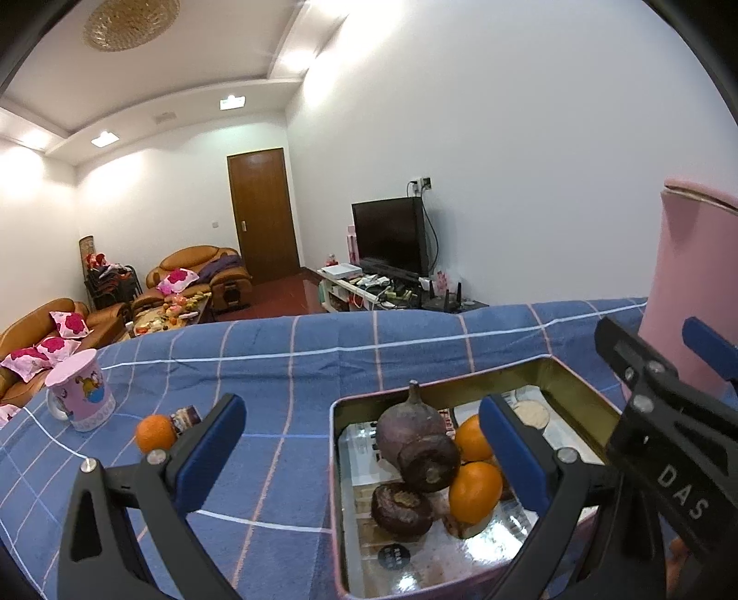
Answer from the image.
### What's the camera's distance to the spot at pixel (157,257)? No need to be exact. Write numbers in words.
three hundred thirty centimetres

### Please tell me whether the spot at pixel (532,416) or the spot at pixel (226,281) is farther from the camera.
the spot at pixel (226,281)

### Quick one: the spot at pixel (327,357) or the spot at pixel (169,217), which is farther out from the camera?
the spot at pixel (169,217)

### Of the two, the spot at pixel (547,129) and the spot at pixel (241,105), which is closest to the camera?
the spot at pixel (547,129)

### Let me check the distance from the spot at pixel (169,217) to the spot at pixel (547,129). No need to be exact. Write numbers in words.
four hundred thirty-eight centimetres

### How far off is the spot at pixel (157,257) from the spot at pixel (241,105)? No need to be exact. Write numbers in words.
two hundred fifty-two centimetres

